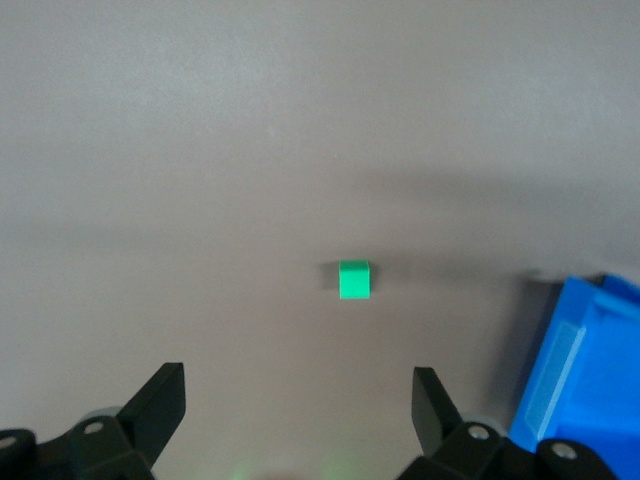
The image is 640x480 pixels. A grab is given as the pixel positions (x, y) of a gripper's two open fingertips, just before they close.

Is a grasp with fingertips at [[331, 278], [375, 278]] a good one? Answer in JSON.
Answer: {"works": true}

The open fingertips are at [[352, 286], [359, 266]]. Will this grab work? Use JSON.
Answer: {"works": false, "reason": "too_narrow"}

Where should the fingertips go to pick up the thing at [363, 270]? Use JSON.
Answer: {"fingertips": [[331, 276], [376, 275]]}

